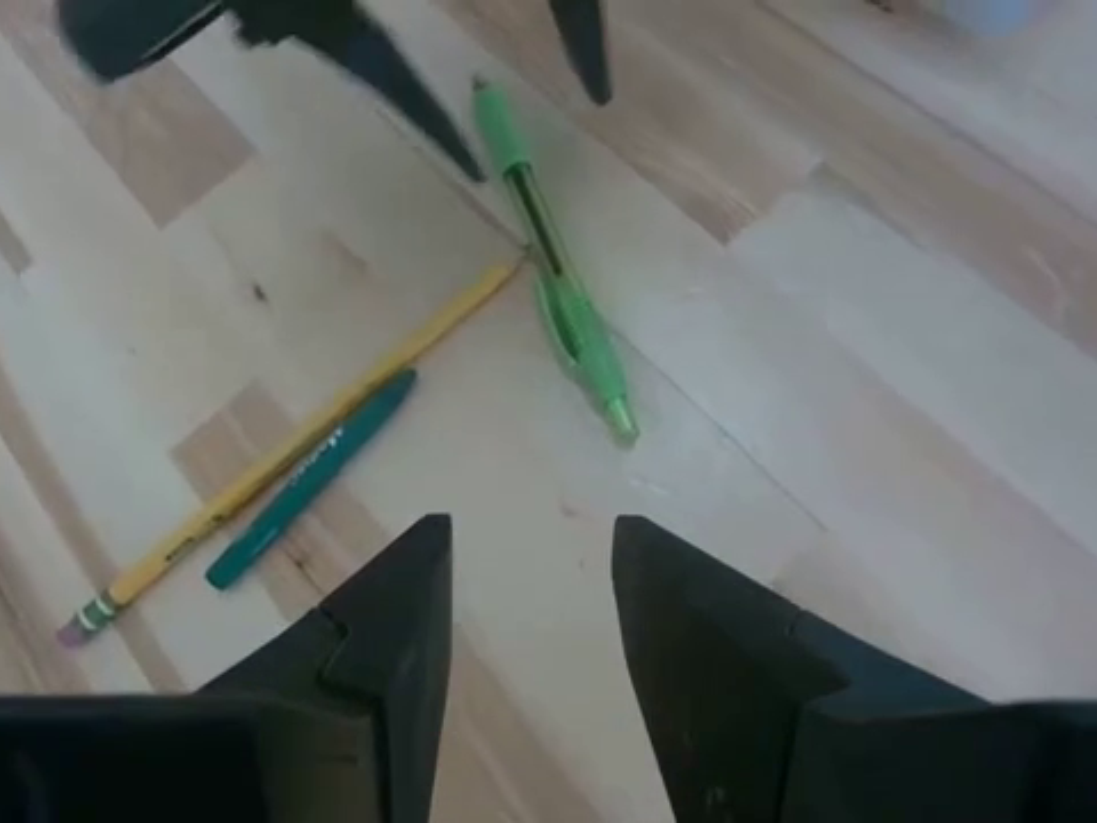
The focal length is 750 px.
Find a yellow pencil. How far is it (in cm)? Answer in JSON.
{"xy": [99, 613], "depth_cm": 23.2}
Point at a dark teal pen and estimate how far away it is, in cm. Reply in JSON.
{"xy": [316, 472], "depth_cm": 23.1}
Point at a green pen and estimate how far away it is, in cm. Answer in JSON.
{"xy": [577, 328], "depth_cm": 23.3}
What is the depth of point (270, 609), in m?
0.225
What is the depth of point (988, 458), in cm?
20.4
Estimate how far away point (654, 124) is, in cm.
25.2
